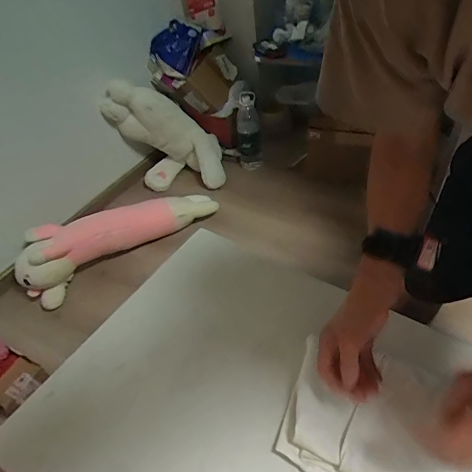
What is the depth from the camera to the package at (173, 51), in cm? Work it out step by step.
Edge pixels: (184, 22), (165, 73)
True size across the view ~ 23.0 cm
Apparent size = sqrt((184 - 165)**2 + (73 - 22)**2) = 54 px
Focal length ~ 370 px
Depth = focal length * true size / apparent size = 370 * 23.0 / 54 = 157.6 cm
